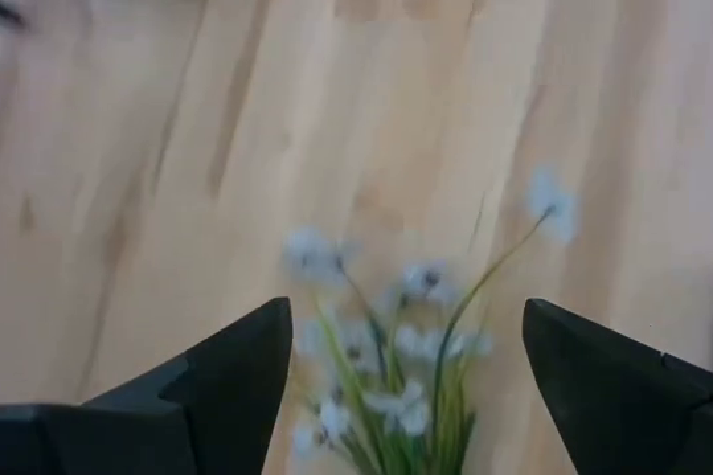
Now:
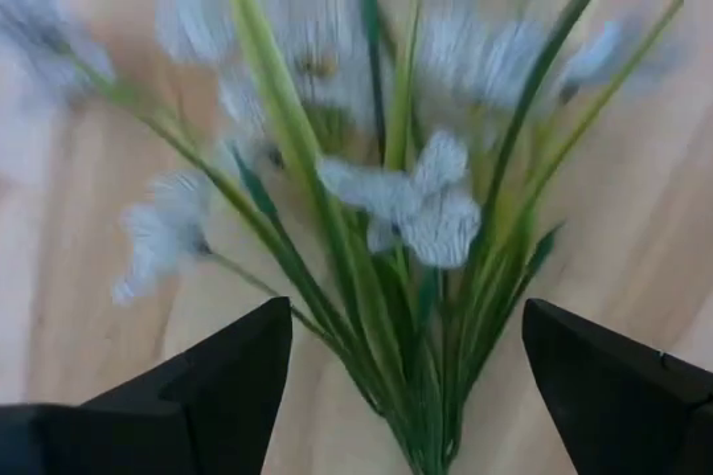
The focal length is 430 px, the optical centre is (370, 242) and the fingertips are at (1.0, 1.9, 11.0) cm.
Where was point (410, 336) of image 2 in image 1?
[407, 467]
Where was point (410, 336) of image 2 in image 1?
[407, 467]
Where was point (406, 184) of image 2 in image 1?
[399, 401]
